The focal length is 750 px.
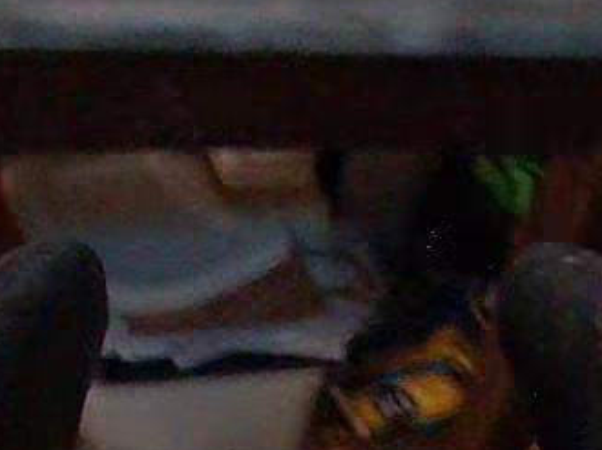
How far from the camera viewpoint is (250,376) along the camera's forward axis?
826mm

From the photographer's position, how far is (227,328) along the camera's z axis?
0.814m

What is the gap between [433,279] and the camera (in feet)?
3.329

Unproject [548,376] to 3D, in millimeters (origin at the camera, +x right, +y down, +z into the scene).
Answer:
(28, 18, 87)

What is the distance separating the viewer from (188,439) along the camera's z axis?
2.872 feet

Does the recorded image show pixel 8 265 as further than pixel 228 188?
No

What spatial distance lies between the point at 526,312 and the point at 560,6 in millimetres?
418

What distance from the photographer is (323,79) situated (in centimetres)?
40.9

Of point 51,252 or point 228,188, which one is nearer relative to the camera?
point 51,252

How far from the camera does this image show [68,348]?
0.275 feet

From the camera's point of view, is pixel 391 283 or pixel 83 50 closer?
pixel 83 50

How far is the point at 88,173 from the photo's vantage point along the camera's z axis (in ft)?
3.088

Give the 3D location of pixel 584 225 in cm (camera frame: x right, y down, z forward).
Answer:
(20.6, 0.0, 55.0)

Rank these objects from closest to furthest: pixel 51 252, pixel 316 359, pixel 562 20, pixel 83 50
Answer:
1. pixel 51 252
2. pixel 83 50
3. pixel 562 20
4. pixel 316 359

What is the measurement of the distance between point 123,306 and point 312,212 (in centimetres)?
29.7

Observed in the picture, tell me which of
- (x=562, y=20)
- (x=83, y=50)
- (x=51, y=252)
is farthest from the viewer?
(x=562, y=20)

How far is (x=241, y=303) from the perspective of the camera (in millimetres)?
843

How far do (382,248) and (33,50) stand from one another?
78.0 centimetres

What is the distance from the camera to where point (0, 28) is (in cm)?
33.7

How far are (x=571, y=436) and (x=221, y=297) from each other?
775 millimetres

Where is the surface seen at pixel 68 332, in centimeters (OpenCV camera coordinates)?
(-2.7, 1.3, 8.4)

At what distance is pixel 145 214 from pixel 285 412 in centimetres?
29.5

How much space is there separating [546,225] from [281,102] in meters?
0.270
